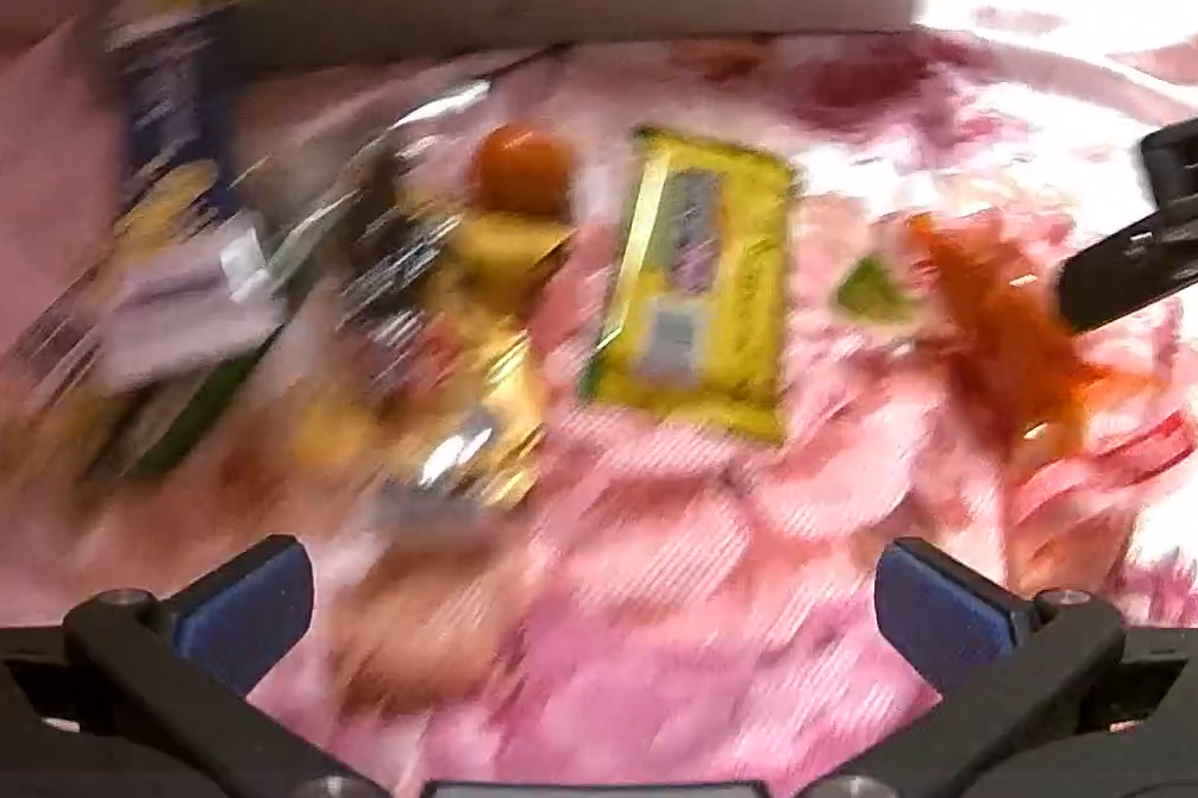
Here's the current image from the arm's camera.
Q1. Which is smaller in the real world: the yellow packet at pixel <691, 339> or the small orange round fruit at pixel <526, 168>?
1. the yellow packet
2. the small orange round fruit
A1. 2.

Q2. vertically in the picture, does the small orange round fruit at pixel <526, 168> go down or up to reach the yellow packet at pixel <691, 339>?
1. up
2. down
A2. 2.

